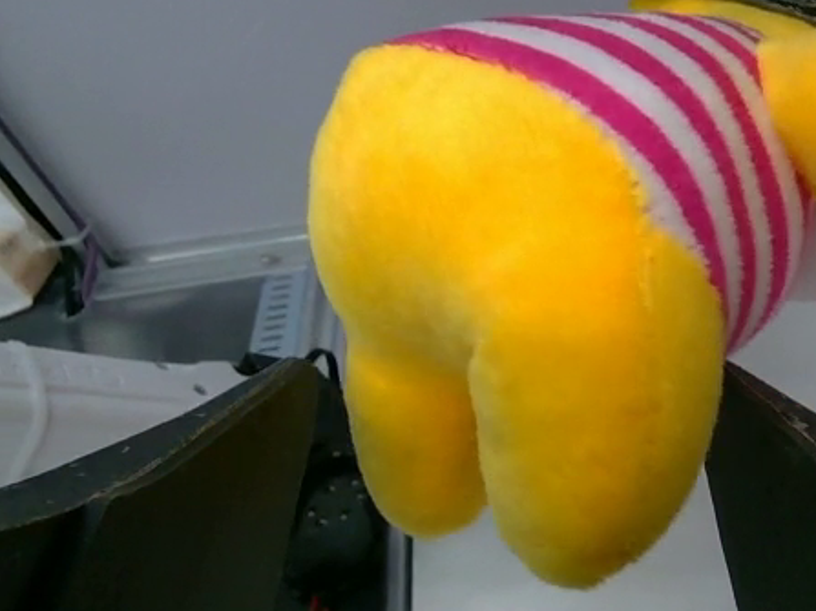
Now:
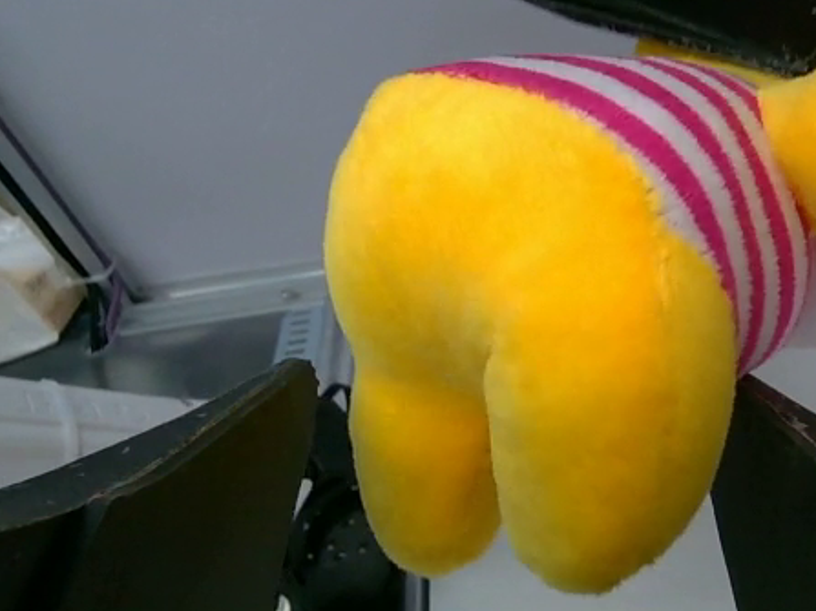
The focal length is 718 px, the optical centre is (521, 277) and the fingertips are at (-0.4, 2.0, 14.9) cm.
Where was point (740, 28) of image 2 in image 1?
out of view
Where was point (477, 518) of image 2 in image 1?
[470, 488]
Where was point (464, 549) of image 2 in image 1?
[458, 516]
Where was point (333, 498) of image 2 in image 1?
[314, 465]
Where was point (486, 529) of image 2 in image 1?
[477, 500]
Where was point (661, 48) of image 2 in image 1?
out of view
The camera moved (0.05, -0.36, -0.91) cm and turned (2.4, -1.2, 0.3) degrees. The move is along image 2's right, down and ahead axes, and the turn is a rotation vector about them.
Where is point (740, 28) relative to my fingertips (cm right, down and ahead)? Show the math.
Same point in image 1: out of view, so can't triangulate
Depth ≈ 16.0 cm
Right of the camera = (x − centre x) × depth / focal length = (740 − 521) × 16.0 / 718 = 4.9 cm
Down from the camera = (y − centre y) × depth / focal length = (28 − 277) × 16.0 / 718 = -5.5 cm
Offset = (right, down, depth) − fingertips = (4.9, -5.5, 16.0) − (-0.4, 2.0, 14.9) = (5.3, -7.5, 1.1) cm
Between the fingers? no
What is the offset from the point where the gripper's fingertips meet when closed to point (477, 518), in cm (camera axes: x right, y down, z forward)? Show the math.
Same point in image 1: (470, 488)
Lens distortion: small
Without the rotation = (470, 488) rotated by (-2.4, 1.2, -0.3) degrees = (486, 521)
Shift in x = 486 − 477 = 9 px, too small to triangulate
Depth ≈ 13.0 cm
Right of the camera = (x − centre x) × depth / focal length = (477 − 521) × 13.0 / 718 = -0.8 cm
Down from the camera = (y − centre y) × depth / focal length = (518 − 277) × 13.0 / 718 = 4.4 cm
Offset = (right, down, depth) − fingertips = (-0.8, 4.4, 13.0) − (-0.4, 2.0, 14.9) = (-0.4, 2.4, -1.9) cm
Between the fingers? maybe
